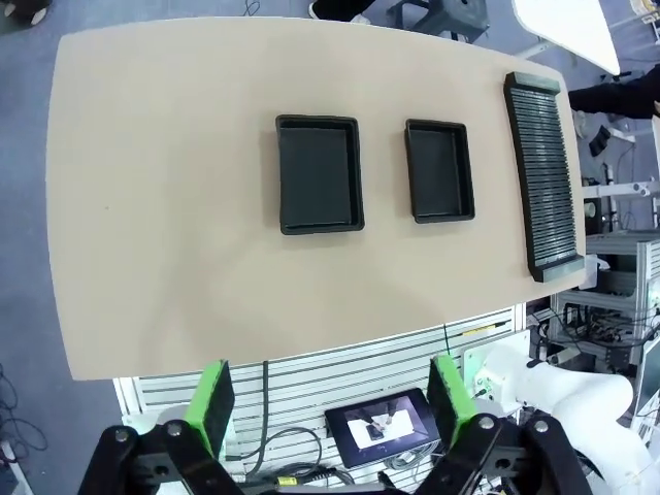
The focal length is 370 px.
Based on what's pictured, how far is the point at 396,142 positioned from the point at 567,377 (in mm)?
638

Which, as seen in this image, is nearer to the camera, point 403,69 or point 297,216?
point 297,216

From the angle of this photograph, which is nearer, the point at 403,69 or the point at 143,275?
the point at 143,275

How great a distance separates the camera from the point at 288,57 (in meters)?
0.582

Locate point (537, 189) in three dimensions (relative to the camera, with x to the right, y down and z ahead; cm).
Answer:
(47.2, -14.4, 75.2)

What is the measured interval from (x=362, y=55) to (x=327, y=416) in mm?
744

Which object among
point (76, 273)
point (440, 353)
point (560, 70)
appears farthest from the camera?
point (560, 70)

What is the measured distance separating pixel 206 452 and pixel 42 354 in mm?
1609

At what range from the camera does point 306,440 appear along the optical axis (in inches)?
30.38

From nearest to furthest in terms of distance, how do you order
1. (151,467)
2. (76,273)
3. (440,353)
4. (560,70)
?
(151,467)
(76,273)
(440,353)
(560,70)

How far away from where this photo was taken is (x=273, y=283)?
59.6 centimetres

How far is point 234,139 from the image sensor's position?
22.20 inches

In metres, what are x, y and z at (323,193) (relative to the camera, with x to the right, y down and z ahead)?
(-0.012, -0.098, 0.614)

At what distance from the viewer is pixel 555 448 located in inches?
3.31

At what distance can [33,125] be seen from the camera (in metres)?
1.094

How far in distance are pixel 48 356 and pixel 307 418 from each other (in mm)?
1175

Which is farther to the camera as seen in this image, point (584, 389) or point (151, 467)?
point (584, 389)

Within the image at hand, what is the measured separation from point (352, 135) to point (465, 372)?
0.657 m

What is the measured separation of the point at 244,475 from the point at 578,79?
304.7 centimetres

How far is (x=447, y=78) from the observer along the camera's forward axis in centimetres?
68.7

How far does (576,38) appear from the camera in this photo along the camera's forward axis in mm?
854

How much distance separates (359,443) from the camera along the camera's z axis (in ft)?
2.350

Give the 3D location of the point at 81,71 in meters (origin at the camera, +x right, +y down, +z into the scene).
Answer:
(-0.414, -0.300, 0.468)
